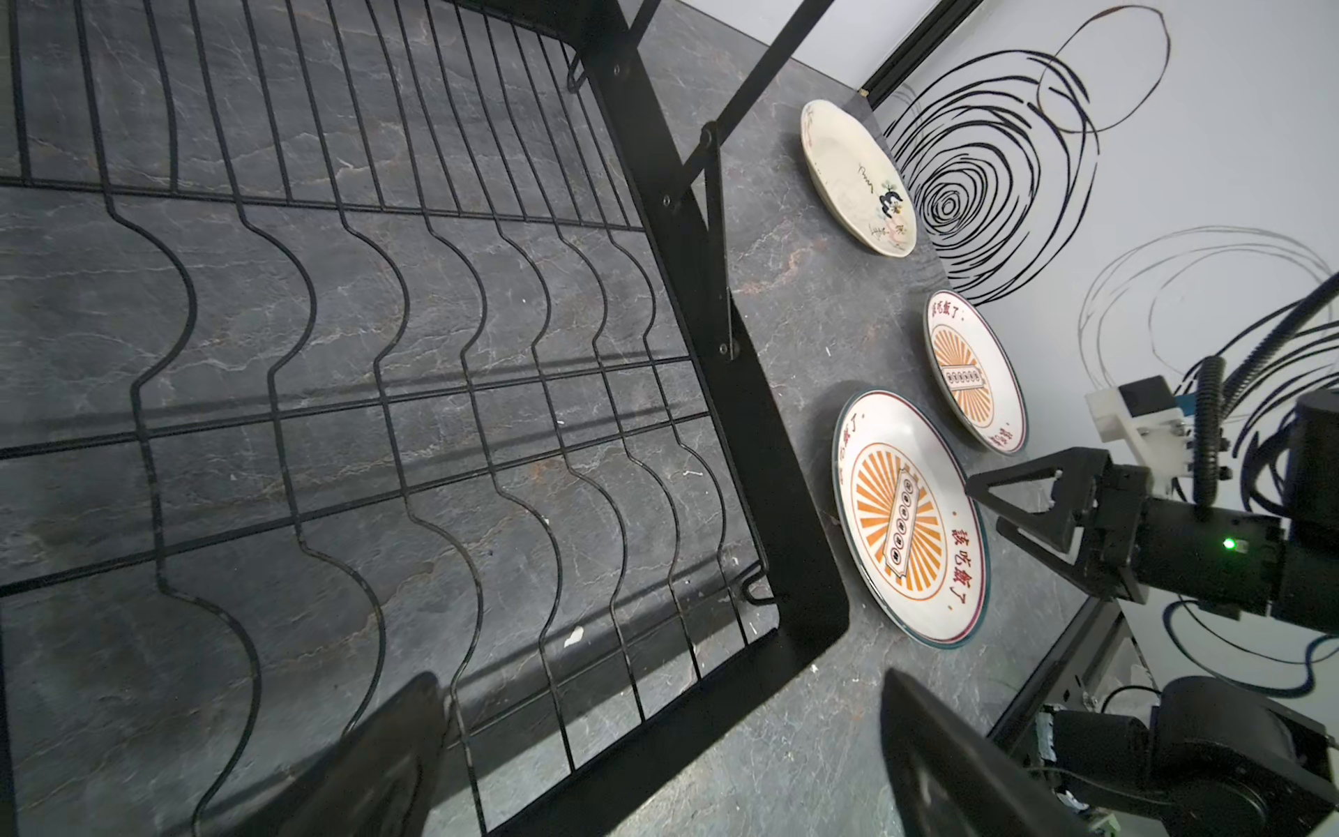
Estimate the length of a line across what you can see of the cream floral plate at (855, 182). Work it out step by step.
Actual size ≈ 19.8 cm
Edge pixels: (809, 101), (902, 257)
Size in the image = √((902 − 809)² + (257 − 101)²) = 182 px
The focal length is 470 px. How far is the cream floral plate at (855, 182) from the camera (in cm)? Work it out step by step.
Depth = focal length × actual size / size in the image = 470 × 19.8 / 182 = 51.1 cm
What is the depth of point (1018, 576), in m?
0.49
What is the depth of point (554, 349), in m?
0.27
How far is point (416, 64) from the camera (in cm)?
28.0
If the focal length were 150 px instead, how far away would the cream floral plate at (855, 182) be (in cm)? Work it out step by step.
Depth = focal length × actual size / size in the image = 150 × 19.8 / 182 = 16.3 cm
